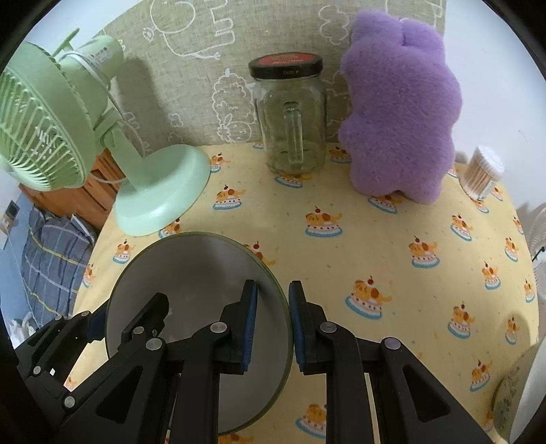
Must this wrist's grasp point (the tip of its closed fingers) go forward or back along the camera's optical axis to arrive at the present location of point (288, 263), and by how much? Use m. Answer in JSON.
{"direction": "forward", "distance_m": 0.067}

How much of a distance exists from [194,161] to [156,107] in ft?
0.425

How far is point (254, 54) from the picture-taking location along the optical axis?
18.7 cm

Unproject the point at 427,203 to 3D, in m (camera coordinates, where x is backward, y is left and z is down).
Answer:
(-0.201, -0.187, -0.037)

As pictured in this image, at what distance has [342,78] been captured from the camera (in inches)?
7.66

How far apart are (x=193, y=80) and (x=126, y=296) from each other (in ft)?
0.914

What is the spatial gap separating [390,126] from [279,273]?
0.174m

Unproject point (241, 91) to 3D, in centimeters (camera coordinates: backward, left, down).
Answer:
(-23.7, 4.1, -19.4)

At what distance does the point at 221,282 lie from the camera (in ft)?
0.461

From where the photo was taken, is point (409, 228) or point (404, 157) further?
point (409, 228)

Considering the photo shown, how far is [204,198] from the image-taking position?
254mm

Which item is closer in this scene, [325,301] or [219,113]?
[325,301]

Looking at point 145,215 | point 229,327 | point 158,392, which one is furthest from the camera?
point 145,215

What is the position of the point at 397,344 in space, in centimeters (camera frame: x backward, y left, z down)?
(-6.2, -4.8, 4.3)

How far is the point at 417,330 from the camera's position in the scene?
0.142 metres

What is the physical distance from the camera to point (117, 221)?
260mm

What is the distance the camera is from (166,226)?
0.241 metres

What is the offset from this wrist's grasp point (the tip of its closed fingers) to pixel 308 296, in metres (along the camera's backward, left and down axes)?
(-0.048, -0.031, 0.018)

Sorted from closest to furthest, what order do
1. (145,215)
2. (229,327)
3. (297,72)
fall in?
1. (229,327)
2. (297,72)
3. (145,215)

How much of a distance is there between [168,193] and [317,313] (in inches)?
9.29

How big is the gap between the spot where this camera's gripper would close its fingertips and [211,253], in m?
0.048

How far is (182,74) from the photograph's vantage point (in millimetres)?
212

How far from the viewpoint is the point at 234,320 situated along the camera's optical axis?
0.083 m

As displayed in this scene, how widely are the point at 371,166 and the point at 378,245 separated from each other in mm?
80

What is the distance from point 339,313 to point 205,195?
20.6 cm

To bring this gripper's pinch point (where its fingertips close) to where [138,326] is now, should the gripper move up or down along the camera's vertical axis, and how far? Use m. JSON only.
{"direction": "down", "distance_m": 0.017}
